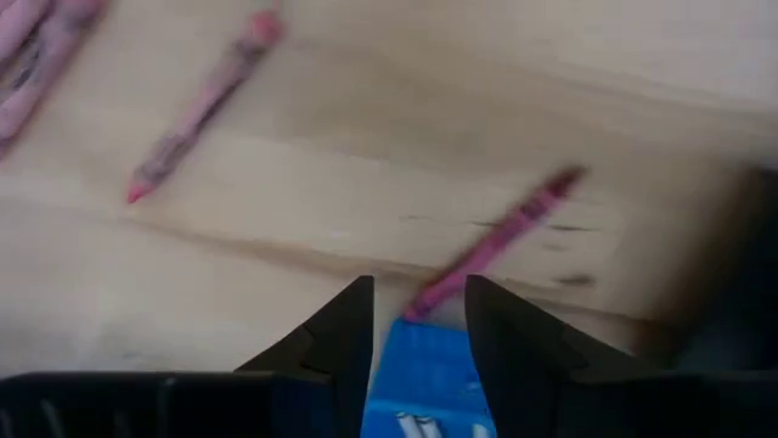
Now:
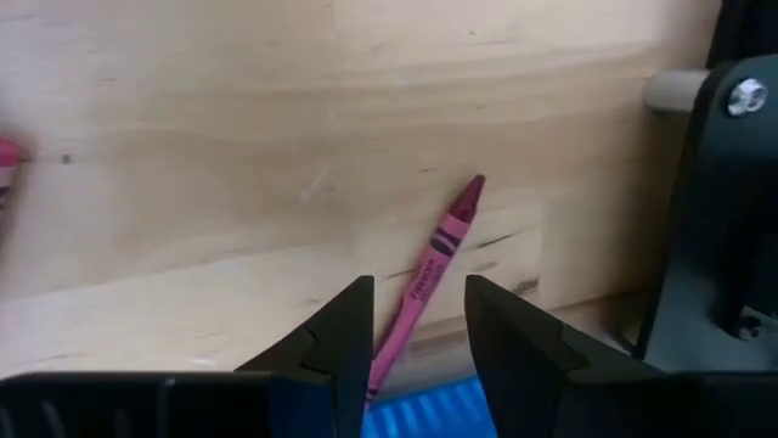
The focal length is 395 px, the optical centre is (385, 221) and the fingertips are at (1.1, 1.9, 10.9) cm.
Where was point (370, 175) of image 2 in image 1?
[498, 135]
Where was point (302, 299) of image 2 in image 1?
[403, 214]
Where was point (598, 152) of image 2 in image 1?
[693, 191]
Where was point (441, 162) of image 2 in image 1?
[558, 146]
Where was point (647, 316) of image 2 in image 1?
[673, 354]
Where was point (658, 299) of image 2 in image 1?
[688, 344]
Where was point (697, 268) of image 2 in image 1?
[735, 328]
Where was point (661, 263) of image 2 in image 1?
[704, 311]
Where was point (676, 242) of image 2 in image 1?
[723, 295]
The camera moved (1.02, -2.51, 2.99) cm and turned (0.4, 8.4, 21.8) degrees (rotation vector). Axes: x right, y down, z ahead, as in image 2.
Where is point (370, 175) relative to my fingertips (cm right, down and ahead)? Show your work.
Match in image 1: (498, 135)
Lens distortion: small
Without the rotation = (498, 135) rotated by (-0.4, -8.4, -21.8) degrees = (401, 116)
Parallax in y = 116 - 175 = -59 px
Pixels from centre = 116 - 221 = -105 px
Depth = (focal length * move down - pixels from centre * move ahead) / parallax = (395 * (-2.51) - (-105) * 2.99) / (-59) = (-991.45 - (-313.95)) / (-59) = -677.5 / (-59) = 11.5 cm
Right of the camera = (x - centre x) * depth / focal length = (370 - 385) * 11.5 / 395 = -0.4 cm
Down from the camera = (y - centre y) * depth / focal length = (175 - 221) * 11.5 / 395 = -1.3 cm
Offset = (right, down, depth) - fingertips = (-0.4, -1.3, 11.5) - (1.1, 1.9, 10.9) = (-1.5, -3.2, 0.6) cm
Between the fingers? no
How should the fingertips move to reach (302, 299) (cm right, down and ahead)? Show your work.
Match in image 1: (403, 214)
Lens distortion: small
Without the rotation = (403, 214) rotated by (-0.4, -8.4, -21.8) degrees = (343, 221)
Parallax in y = 221 - 299 = -78 px
Pixels from centre = 221 - 221 = 0 px
Depth = (focal length * move down - pixels from centre * move ahead) / parallax = (395 * (-2.51) - 0 * 2.99) / (-78) = (-991.45 - 0) / (-78) = -991.45 / (-78) = 12.7 cm
Right of the camera = (x - centre x) * depth / focal length = (302 - 385) * 12.7 / 395 = -2.7 cm
Down from the camera = (y - centre y) * depth / focal length = (299 - 221) * 12.7 / 395 = 2.5 cm
Offset = (right, down, depth) - fingertips = (-2.7, 2.5, 12.7) - (1.1, 1.9, 10.9) = (-3.8, 0.6, 1.8) cm
Between the fingers? maybe
